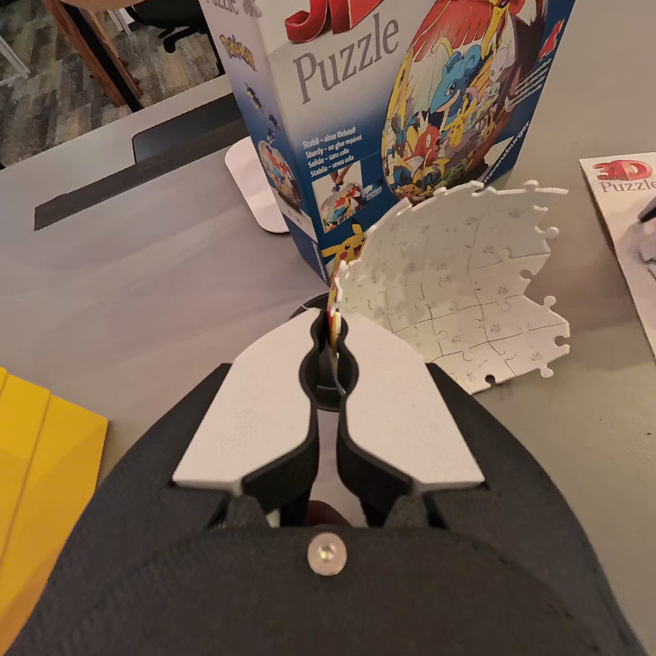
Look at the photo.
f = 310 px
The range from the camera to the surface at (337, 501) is 6.8 in.
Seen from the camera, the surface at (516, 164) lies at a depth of 10.7 in.
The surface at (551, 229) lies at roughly 6.1 in from the camera.
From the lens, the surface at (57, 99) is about 94.8 in away.
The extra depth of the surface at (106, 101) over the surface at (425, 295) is 80.2 in.
